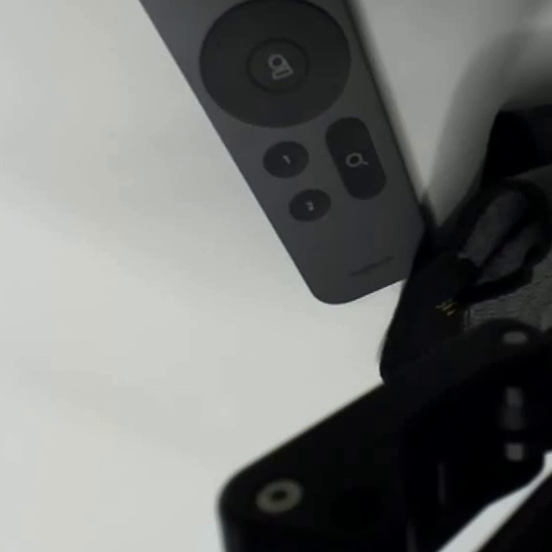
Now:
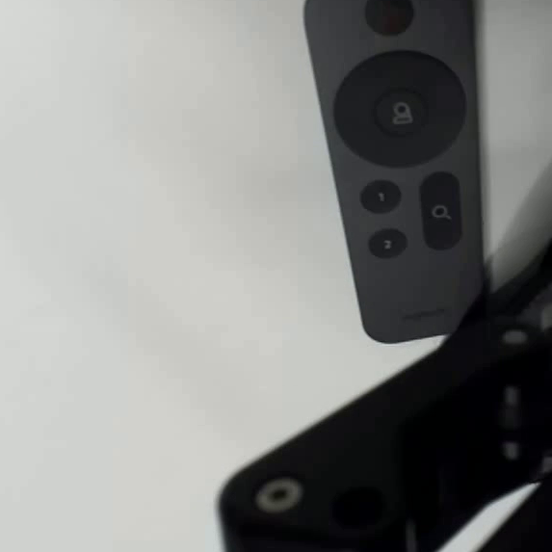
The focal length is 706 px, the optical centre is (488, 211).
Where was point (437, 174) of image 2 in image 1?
[340, 122]
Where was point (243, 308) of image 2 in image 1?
[182, 304]
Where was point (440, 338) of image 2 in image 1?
[397, 287]
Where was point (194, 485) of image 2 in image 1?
[194, 479]
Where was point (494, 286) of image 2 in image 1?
[438, 220]
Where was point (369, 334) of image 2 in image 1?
[319, 299]
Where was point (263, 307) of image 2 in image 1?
[203, 298]
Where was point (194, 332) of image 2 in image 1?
[139, 340]
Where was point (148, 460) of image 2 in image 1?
[139, 468]
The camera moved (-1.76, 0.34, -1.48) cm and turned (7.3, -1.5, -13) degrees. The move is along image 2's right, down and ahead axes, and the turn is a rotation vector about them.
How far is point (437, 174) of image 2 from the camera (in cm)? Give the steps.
In image 1: (340, 122)
Lens distortion: small
With the camera's turn undone = (340, 122) rotated by (-7.3, 1.5, 13) degrees = (374, 183)
Disparity in x = 374 - 437 = -63 px
Pixels from centre = 374 - 488 = -114 px
Depth = (focal length × move right - pixels from centre × move ahead) / disparity = (706 × (-1.76) - (-114) × (-1.48)) / (-63) = (-1242.56 - 168.72) / (-63) = -1411.28 / (-63) = 22.4 cm
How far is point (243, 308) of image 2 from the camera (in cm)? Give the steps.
In image 1: (182, 304)
Lens distortion: small
With the camera's turn undone = (182, 304) rotated by (-7.3, 1.5, 13) degrees = (175, 325)
Disparity in x = 175 - 243 = -68 px
Pixels from centre = 175 - 488 = -313 px
Depth = (focal length × move right - pixels from centre × move ahead) / disparity = (706 × (-1.76) - (-313) × (-1.48)) / (-68) = (-1242.56 - 463.24) / (-68) = -1705.8 / (-68) = 25.1 cm
